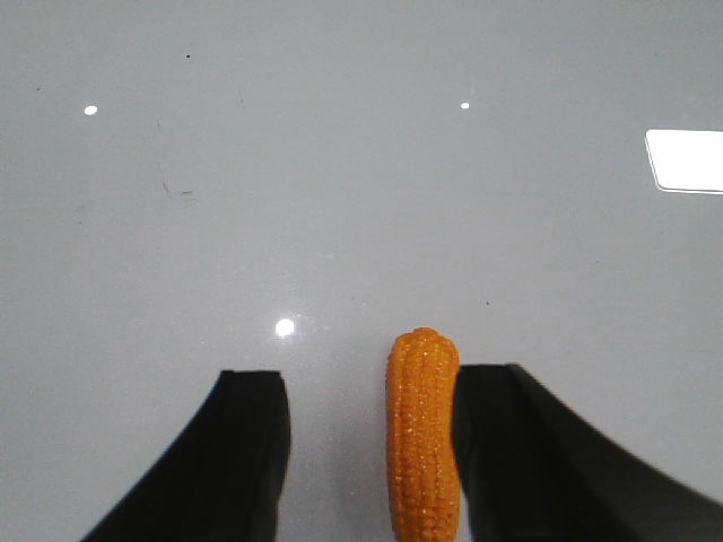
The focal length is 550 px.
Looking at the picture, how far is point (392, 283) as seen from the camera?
42.4cm

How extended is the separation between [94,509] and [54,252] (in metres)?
0.219

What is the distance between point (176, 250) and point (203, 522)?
1.321 ft

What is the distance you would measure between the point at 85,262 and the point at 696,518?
18.28 inches

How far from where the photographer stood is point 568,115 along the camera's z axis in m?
0.530

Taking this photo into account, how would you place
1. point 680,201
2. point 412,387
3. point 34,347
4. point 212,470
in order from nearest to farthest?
point 212,470
point 412,387
point 34,347
point 680,201

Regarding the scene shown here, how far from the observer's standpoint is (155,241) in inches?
18.21

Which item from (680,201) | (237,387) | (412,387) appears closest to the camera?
(237,387)

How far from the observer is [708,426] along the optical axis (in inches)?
13.66

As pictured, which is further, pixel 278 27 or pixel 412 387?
pixel 278 27

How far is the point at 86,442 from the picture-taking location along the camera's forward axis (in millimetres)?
360

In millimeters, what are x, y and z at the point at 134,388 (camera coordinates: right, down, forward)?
(-152, 89, 381)

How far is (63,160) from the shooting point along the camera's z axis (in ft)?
1.733

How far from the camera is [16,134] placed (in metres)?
0.556

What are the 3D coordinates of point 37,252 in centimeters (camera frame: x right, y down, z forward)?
(-26.3, -0.5, 46.1)

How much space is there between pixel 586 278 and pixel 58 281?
40.7 cm

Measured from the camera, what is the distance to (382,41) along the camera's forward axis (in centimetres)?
62.3

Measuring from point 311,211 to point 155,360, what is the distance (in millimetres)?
171

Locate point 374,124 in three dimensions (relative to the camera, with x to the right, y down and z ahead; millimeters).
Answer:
(16, -129, 538)

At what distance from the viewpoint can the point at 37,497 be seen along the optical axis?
0.340 metres

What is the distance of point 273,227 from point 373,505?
232 mm

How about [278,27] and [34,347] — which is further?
[278,27]
